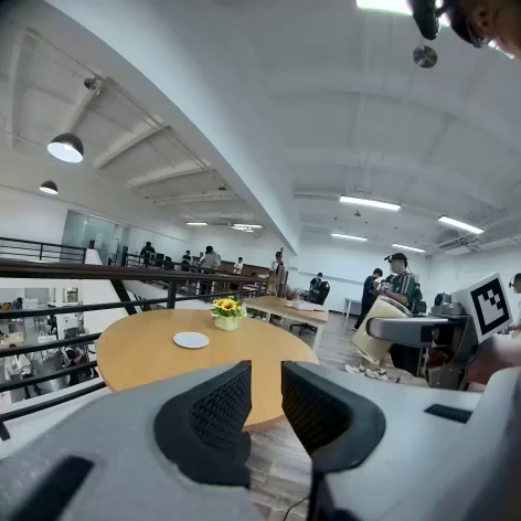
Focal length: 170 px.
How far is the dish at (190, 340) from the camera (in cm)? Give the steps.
Real size ≈ 15.2 cm
Edges: (173, 340), (209, 340)
Size in the image = 209 − 173 = 36 px
Distance from the camera = focal length × real size ÷ size in the image = 170 × 15.2 ÷ 36 = 71.8 cm
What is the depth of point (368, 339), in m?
0.179
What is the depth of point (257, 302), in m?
2.036
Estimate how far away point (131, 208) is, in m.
4.862
